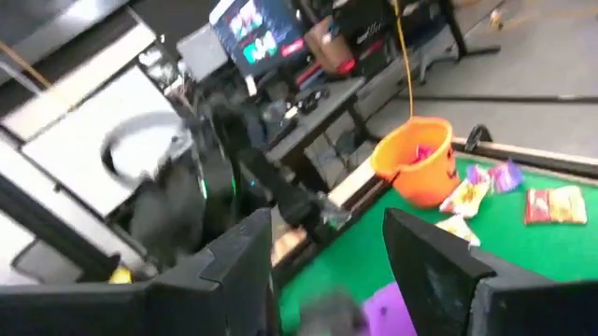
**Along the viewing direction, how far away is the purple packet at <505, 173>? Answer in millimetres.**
About 574 millimetres.

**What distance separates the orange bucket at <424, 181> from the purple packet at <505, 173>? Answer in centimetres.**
About 15.7 centimetres.

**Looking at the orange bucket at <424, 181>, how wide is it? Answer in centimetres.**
About 17.6 centimetres.

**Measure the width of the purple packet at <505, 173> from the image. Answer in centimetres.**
About 5.0 centimetres.

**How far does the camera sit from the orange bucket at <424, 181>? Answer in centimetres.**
About 57.5 centimetres.

